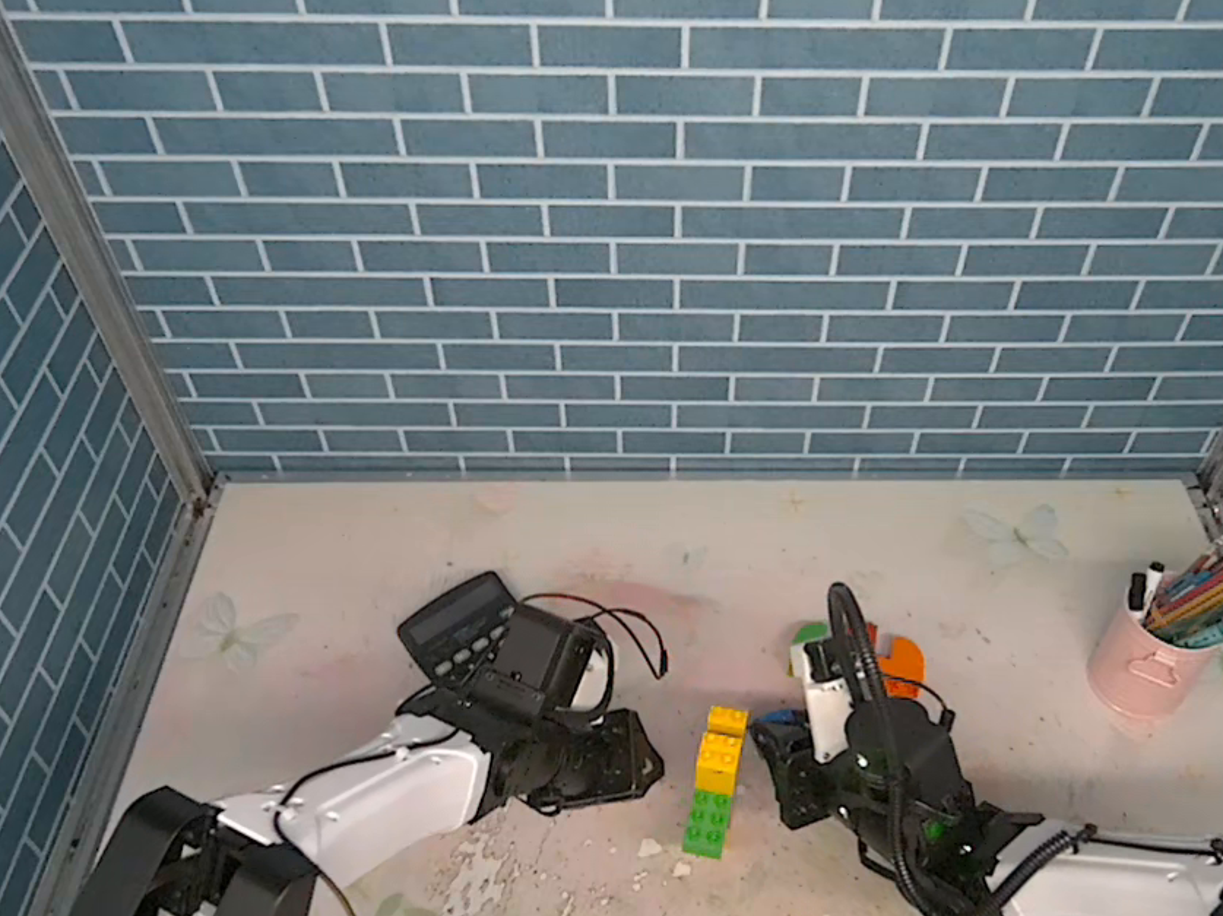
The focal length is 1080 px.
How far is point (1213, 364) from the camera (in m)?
1.160
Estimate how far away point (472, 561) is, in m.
1.149
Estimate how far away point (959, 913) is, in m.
0.676
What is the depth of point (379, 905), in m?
0.916
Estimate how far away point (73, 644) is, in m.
1.031
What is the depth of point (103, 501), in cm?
109.2
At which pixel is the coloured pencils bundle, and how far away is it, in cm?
(1195, 605), 97.0 cm
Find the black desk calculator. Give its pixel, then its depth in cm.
(431, 639), 105.8 cm
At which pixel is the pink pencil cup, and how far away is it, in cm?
(1144, 674), 98.3 cm
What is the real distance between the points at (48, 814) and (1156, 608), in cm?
104.6
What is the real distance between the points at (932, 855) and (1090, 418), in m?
0.687
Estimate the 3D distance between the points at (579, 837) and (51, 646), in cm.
51.6
